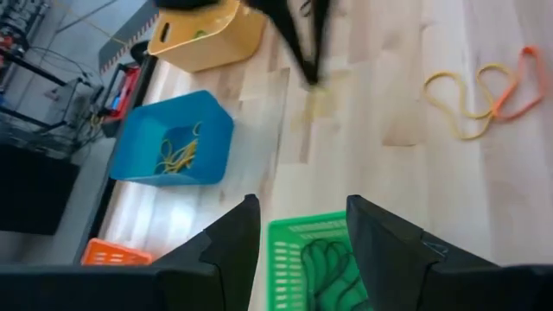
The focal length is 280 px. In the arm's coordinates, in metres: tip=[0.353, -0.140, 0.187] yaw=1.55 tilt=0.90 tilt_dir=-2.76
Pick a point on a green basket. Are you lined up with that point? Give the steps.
Green basket: pixel (295, 231)
Spot straight below the gripper: (381, 259)
Gap right in the picture ≈ -0.077 m
Gap up in the picture ≈ 0.027 m
Picture right, in the arm's axes = (cos(yaw), sin(yaw)) = (cos(1.55), sin(1.55)) = (0.021, 1.000)
Picture up, in the arm's axes = (-sin(yaw), cos(yaw)) = (-1.000, 0.021)
Move = gap right · picture right + gap up · picture up = -0.077 · (0.021, 1.000) + 0.027 · (-1.000, 0.021) = (-0.029, -0.076) m
New position = tip + move = (0.353, -0.140) + (-0.029, -0.076) = (0.324, -0.216) m
Length of the move = √((-0.029)² + (-0.076)²) = 0.081 m
Lined up (within 0.02 m)? 0.081 ≥ 0.02, so no
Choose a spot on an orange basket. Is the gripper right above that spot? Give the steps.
Orange basket: pixel (104, 253)
Spot straight below the gripper: (381, 259)
Gap right in the picture ≈ -0.397 m
Gap up in the picture ≈ 0.024 m
Picture right, in the arm's axes = (cos(yaw), sin(yaw)) = (cos(1.55), sin(1.55)) = (0.021, 1.000)
Picture up, in the arm's axes = (-sin(yaw), cos(yaw)) = (-1.000, 0.021)
Move = gap right · picture right + gap up · picture up = -0.397 · (0.021, 1.000) + 0.024 · (-1.000, 0.021) = (-0.032, -0.396) m
New position = tip + move = (0.353, -0.140) + (-0.032, -0.396) = (0.321, -0.536) m
Length of the move = √((-0.032)² + (-0.396)²) = 0.397 m
Lined up (within 0.02 m)? 0.397 ≥ 0.02, so no
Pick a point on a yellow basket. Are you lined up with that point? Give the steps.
Yellow basket: pixel (208, 38)
Spot straight below the gripper: (381, 259)
Gap right in the picture ≈ -0.189 m
Gap up in the picture ≈ 0.314 m
Picture right, in the arm's axes = (cos(yaw), sin(yaw)) = (cos(1.55), sin(1.55)) = (0.021, 1.000)
Picture up, in the arm's axes = (-sin(yaw), cos(yaw)) = (-1.000, 0.021)
Move = gap right · picture right + gap up · picture up = -0.189 · (0.021, 1.000) + 0.314 · (-1.000, 0.021) = (-0.318, -0.182) m
New position = tip + move = (0.353, -0.140) + (-0.318, -0.182) = (0.035, -0.322) m
Length of the move = √((-0.318)² + (-0.182)²) = 0.366 m
Lined up (within 0.02 m)? 0.366 ≥ 0.02, so no
